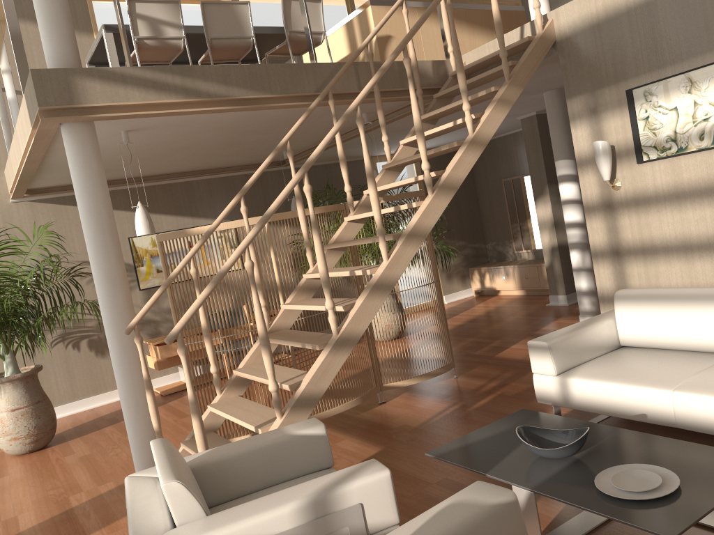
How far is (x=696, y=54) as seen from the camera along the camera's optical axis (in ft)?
12.0

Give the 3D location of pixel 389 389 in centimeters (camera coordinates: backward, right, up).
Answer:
(-499, 26, -99)

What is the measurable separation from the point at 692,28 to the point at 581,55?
774mm

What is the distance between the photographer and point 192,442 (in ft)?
12.4

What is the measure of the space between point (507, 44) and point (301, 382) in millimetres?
3147

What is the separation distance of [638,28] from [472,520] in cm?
344

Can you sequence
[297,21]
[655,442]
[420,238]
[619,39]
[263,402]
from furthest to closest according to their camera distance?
1. [263,402]
2. [297,21]
3. [619,39]
4. [420,238]
5. [655,442]

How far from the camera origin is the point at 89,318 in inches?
273

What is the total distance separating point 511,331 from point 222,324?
311 centimetres

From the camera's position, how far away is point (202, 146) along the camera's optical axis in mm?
5987

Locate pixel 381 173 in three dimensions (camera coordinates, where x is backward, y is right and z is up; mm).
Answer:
(-4750, 190, 726)

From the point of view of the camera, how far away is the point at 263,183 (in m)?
8.12

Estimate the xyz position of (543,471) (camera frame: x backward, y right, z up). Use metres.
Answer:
(-2.58, 0.78, -0.85)

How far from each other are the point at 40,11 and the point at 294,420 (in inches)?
115

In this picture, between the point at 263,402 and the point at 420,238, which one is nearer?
the point at 420,238

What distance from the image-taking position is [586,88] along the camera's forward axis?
4316 millimetres

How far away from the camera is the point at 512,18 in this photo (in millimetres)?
7195

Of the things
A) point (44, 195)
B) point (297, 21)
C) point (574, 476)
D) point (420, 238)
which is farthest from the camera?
point (44, 195)

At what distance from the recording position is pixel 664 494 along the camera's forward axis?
2202 mm

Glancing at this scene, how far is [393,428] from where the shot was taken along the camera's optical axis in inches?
172

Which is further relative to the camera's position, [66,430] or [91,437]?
[66,430]

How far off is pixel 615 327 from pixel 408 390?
1906mm

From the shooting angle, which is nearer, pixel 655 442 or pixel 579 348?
pixel 655 442
